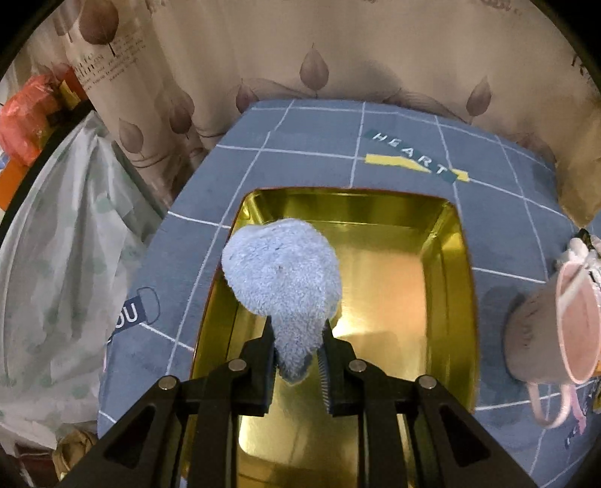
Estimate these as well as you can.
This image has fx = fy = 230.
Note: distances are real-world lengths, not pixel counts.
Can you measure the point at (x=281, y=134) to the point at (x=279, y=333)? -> approximately 28.5 cm
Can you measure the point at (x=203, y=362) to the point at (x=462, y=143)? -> approximately 41.0 cm
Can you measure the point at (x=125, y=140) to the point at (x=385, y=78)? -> approximately 49.9 cm
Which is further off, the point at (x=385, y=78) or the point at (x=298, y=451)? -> the point at (x=385, y=78)
